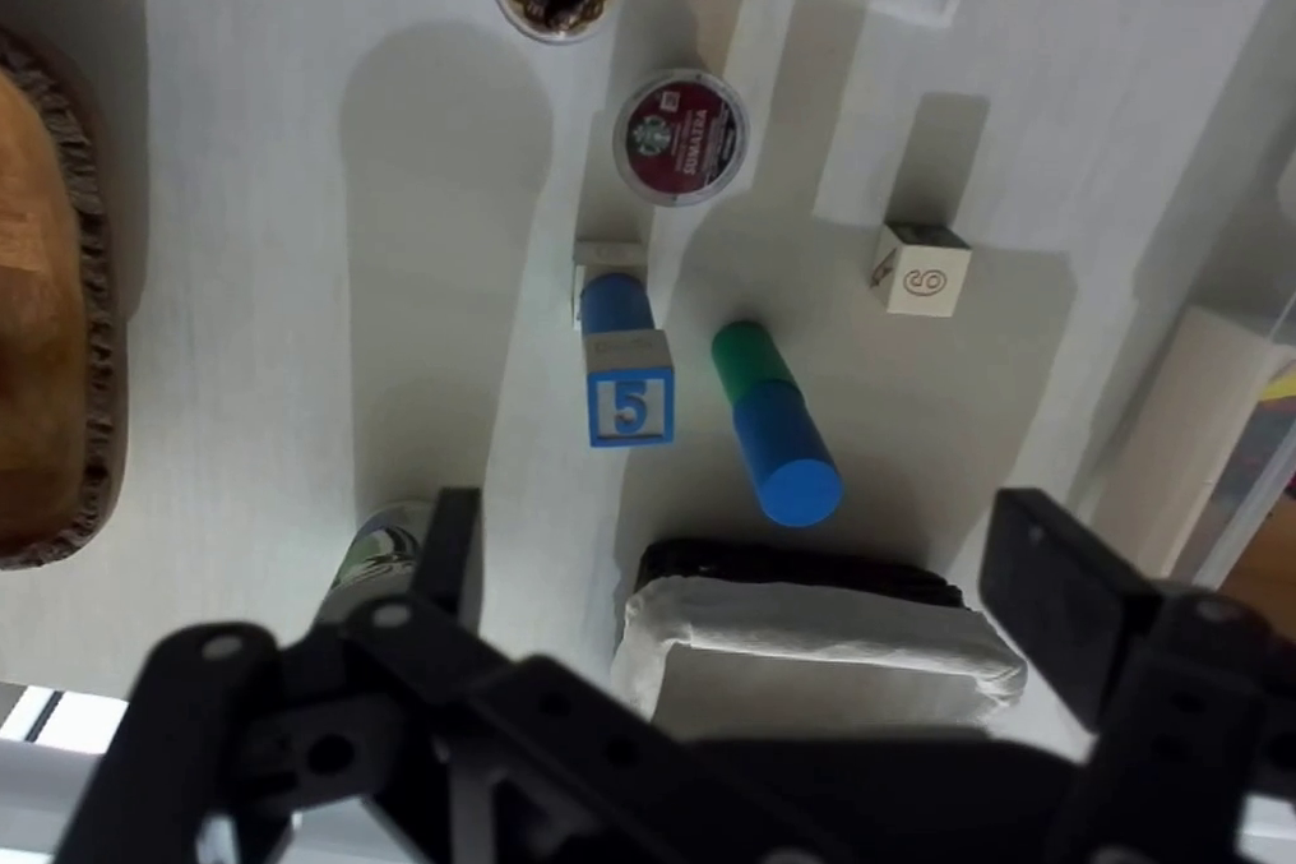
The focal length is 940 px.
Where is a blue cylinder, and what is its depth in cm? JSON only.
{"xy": [615, 303], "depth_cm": 35.8}
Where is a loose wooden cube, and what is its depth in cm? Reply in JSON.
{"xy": [922, 273], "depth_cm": 38.4}
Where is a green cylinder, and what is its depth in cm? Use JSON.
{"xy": [750, 356], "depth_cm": 39.7}
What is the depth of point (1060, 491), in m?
0.473
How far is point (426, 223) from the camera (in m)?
0.402
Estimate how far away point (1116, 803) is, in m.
0.076
